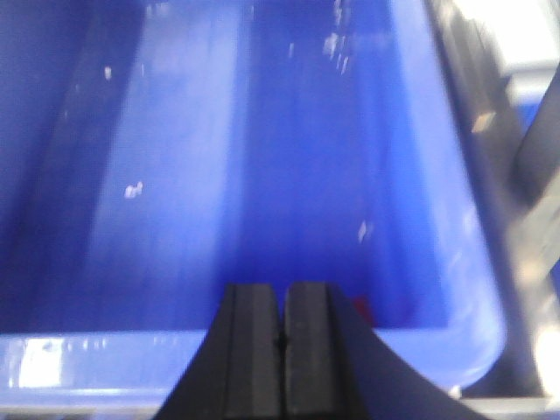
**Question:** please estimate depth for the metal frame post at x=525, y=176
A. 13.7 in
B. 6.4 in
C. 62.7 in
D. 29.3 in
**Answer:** A

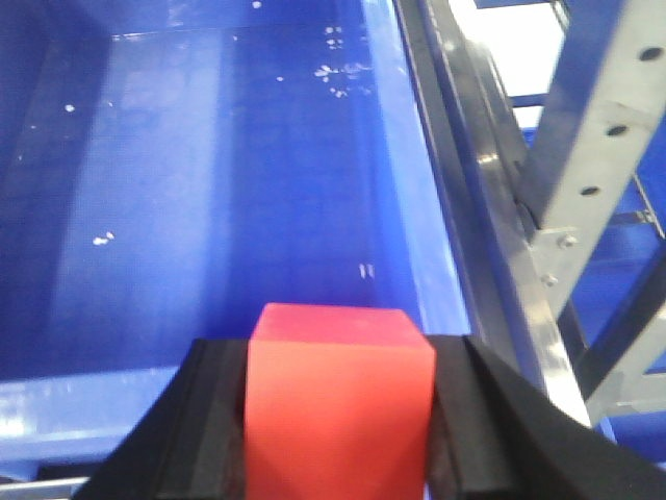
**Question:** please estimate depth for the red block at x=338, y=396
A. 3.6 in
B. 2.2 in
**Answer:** A

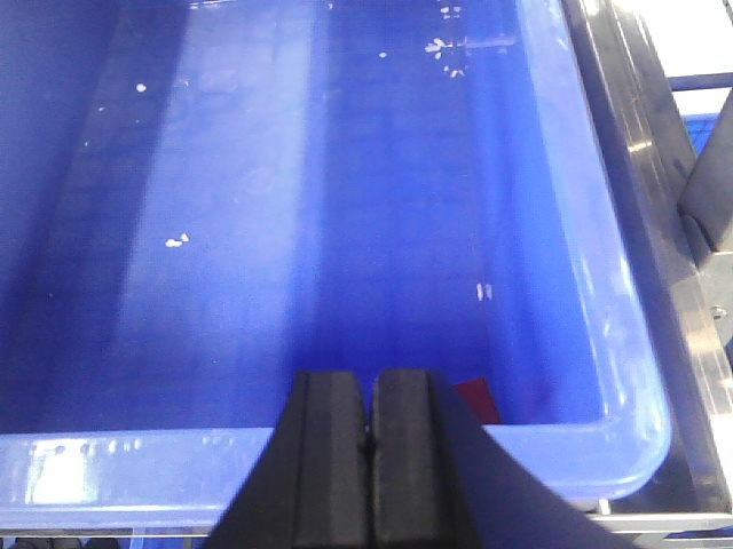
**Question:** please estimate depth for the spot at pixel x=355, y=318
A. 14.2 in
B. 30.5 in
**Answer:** A

